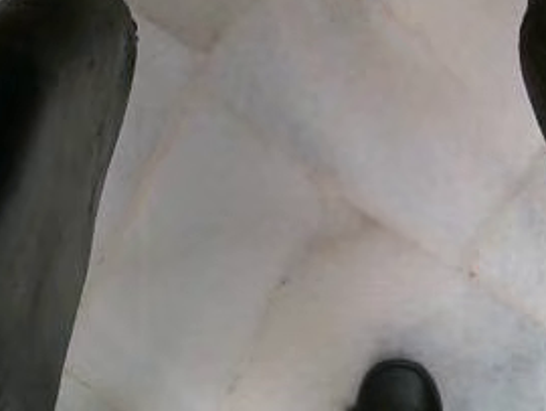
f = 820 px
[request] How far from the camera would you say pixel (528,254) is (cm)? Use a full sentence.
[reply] The distance between the camera and pixel (528,254) comes out to 63.7 centimeters.
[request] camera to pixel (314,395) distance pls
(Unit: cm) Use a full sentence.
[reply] The estimated depth of pixel (314,395) from the camera is 66.4 centimeters.
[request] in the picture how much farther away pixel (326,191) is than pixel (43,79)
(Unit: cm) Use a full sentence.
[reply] The additional distance from the camera to pixel (326,191), beyond pixel (43,79), is 58.4 centimeters.
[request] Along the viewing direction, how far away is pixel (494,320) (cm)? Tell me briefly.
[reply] Pixel (494,320) sits 64.2 centimeters from the camera.
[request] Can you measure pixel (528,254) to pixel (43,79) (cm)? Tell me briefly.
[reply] The straight-line distance between pixel (528,254) and pixel (43,79) is 60.5 centimeters.
